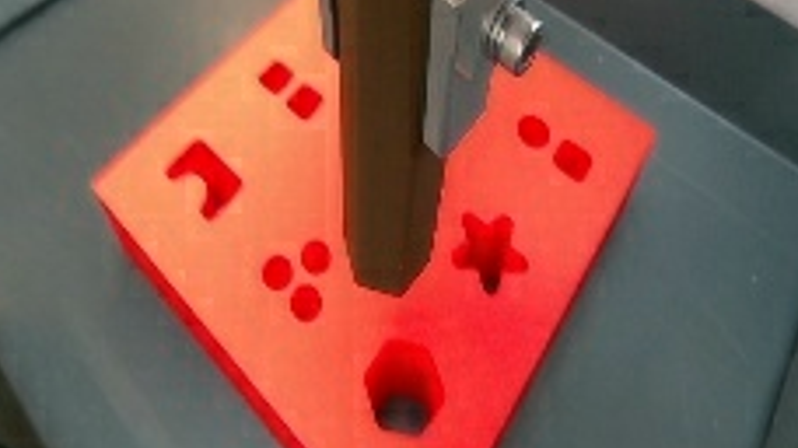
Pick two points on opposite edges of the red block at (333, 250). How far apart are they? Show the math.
Real size ≈ 23.5 cm
Edges: (134, 145), (539, 359)
Size in the image = sqrt((539 - 134)^2 + (359 - 145)^2) = 458 px
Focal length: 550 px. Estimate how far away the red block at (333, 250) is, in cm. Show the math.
Depth = focal length * real size / size in the image = 550 * 23.5 / 458 = 28.2 cm
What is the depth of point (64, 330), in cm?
31.4
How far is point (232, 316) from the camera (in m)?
0.262
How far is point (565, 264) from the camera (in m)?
0.275
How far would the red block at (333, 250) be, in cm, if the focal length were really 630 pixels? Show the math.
Depth = focal length * real size / size in the image = 630 * 23.5 / 458 = 32.3 cm
